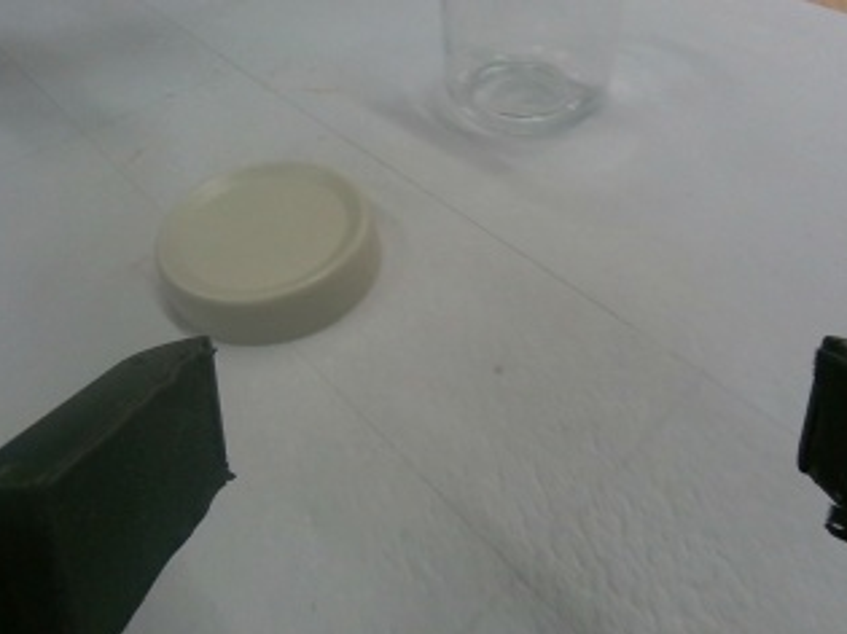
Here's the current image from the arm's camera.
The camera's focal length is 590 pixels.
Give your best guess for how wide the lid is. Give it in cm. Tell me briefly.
About 7.9 centimetres, judging by the image.
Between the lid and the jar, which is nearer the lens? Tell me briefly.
The lid, it seems.
